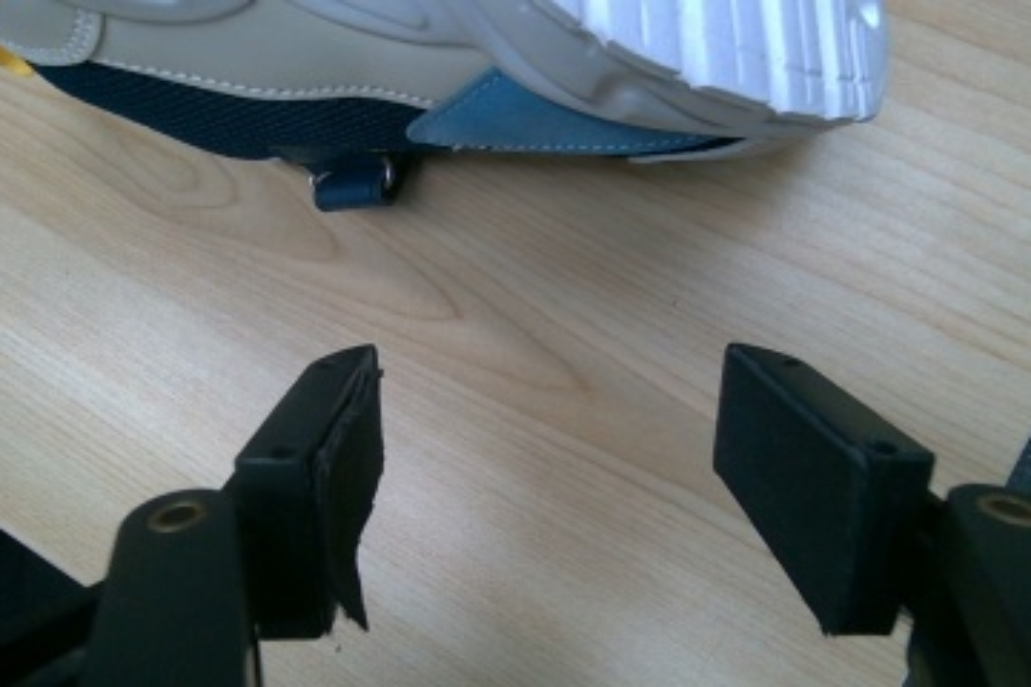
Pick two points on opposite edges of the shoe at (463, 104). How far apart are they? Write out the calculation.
Real size ≈ 16.6 cm
Edges: (93, 104), (877, 104)
Size in pixels = 877 − 93 = 784 px
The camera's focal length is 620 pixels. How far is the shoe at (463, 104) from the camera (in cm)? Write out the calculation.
Distance = focal length × real size / size in pixels = 620 × 16.6 / 784 = 13.1 cm
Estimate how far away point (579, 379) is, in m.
0.166
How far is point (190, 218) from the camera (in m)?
0.183
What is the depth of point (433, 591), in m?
0.164
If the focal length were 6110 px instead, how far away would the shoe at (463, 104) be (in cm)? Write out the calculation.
Distance = focal length × real size / size in pixels = 6110 × 16.6 / 784 = 129.4 cm
